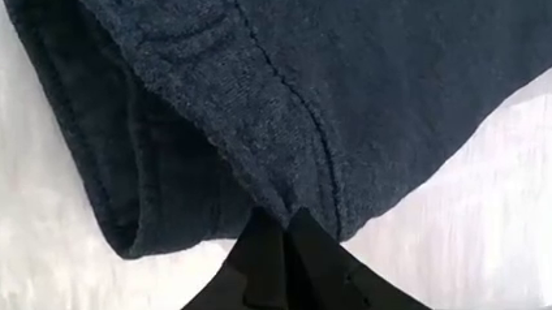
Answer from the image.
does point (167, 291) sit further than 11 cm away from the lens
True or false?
true

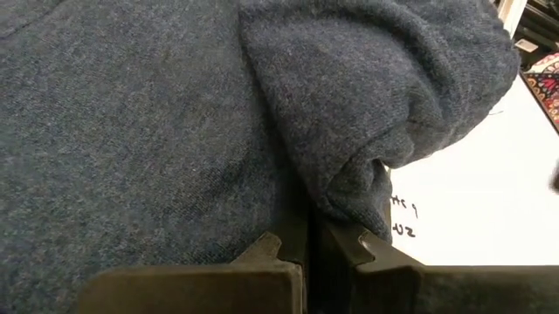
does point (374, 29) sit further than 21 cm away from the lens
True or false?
false

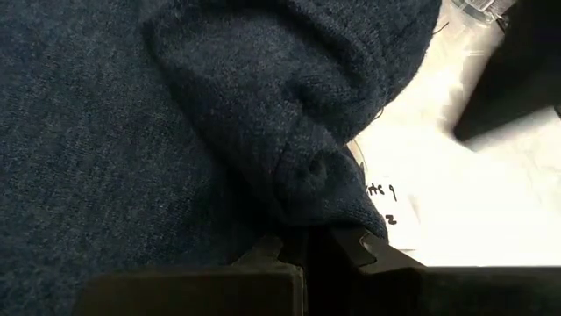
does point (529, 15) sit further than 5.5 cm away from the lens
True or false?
true

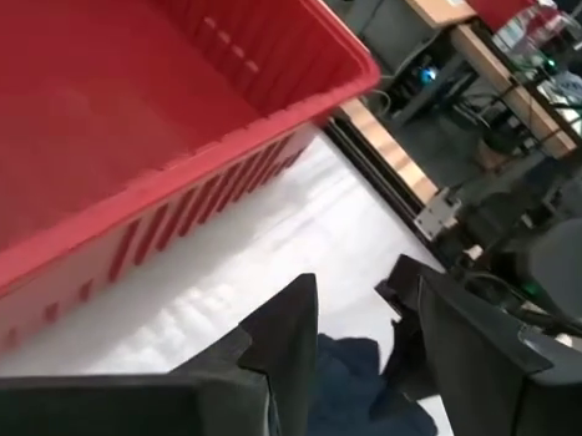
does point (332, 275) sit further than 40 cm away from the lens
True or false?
true

